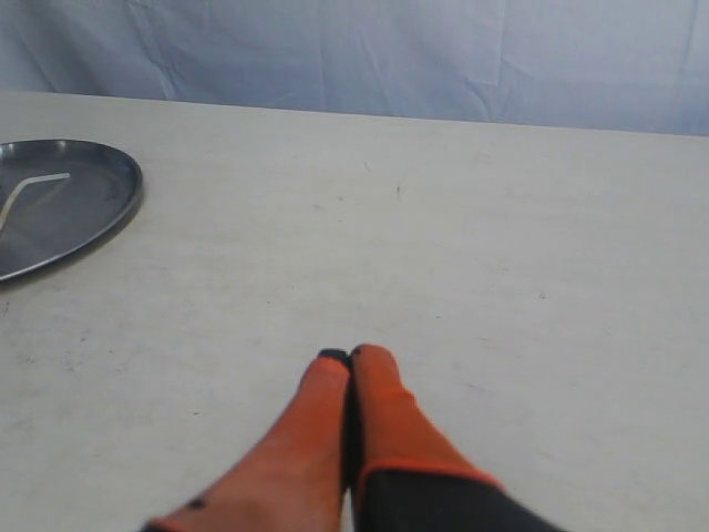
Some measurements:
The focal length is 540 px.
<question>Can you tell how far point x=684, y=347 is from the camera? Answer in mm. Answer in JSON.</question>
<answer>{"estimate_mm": 357}</answer>
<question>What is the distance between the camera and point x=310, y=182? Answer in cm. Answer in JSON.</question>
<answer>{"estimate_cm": 54.5}</answer>
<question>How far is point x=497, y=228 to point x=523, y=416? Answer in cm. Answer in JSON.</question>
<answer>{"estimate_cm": 19.1}</answer>
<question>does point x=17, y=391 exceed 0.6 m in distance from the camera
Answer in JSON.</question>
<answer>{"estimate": false}</answer>
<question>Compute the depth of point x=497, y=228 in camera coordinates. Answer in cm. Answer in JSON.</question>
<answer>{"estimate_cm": 47.0}</answer>
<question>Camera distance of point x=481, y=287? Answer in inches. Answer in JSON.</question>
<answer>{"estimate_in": 16.1}</answer>
